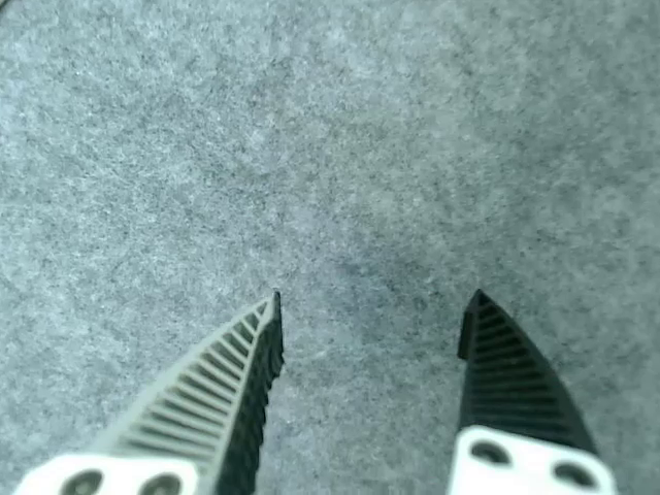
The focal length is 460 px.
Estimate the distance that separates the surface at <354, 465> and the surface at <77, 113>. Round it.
around 16 cm
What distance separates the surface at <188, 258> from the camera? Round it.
around 17 cm
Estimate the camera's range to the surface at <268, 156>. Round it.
around 17 cm
